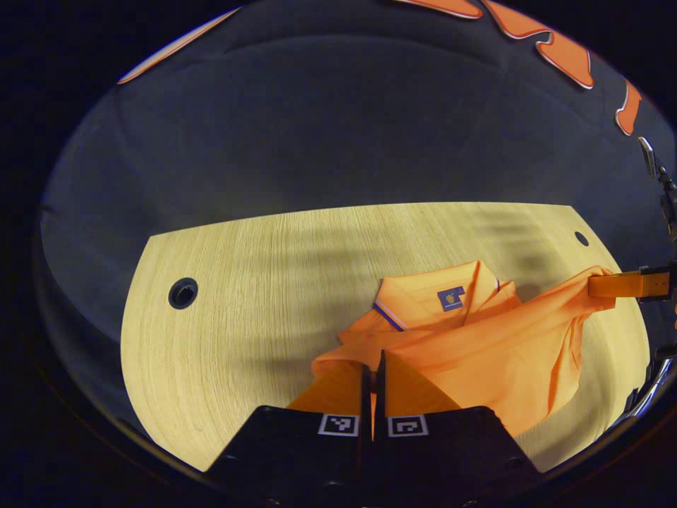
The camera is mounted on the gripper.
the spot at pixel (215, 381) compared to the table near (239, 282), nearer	The spot at pixel (215, 381).
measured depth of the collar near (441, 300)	262 millimetres.
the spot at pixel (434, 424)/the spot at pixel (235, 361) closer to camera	The spot at pixel (434, 424).
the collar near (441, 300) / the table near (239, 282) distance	277 millimetres.
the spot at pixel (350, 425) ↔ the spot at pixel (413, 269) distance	270 millimetres.
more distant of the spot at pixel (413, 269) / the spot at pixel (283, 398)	The spot at pixel (413, 269).
